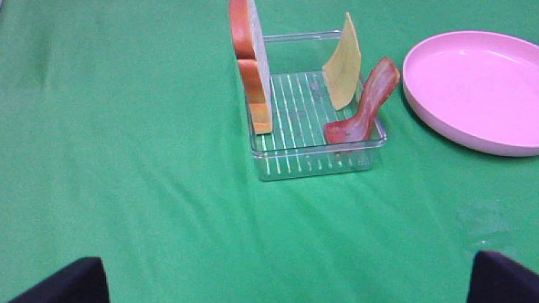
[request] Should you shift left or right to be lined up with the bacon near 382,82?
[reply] Right for the bacon near 382,82.
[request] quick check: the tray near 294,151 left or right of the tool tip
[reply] Should be right.
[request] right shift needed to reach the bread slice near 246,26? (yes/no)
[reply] No.
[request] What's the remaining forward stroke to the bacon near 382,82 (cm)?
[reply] 34.7 centimeters from the fingertips.
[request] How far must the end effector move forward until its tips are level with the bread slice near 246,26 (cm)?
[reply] Approx. 32.7 centimeters.
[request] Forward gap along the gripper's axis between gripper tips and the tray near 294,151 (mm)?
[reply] 313 millimeters from the fingertips.
